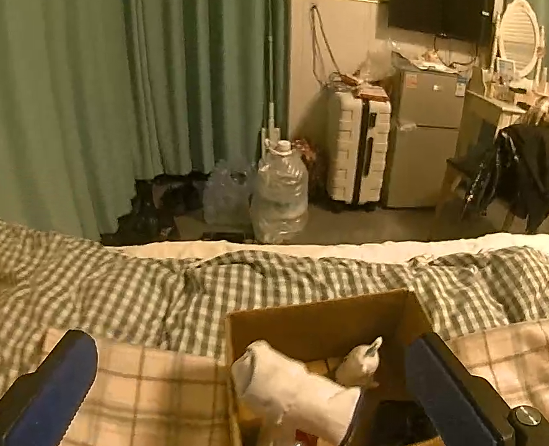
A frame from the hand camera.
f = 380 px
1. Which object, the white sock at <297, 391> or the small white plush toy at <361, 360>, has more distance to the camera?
the small white plush toy
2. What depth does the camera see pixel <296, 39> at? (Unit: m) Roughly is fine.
2.02 m
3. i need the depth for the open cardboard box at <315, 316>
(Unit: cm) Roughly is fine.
42 cm
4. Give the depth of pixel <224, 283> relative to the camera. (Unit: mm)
542 mm
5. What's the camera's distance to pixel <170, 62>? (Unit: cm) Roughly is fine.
204 cm
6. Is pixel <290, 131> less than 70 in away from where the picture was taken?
no
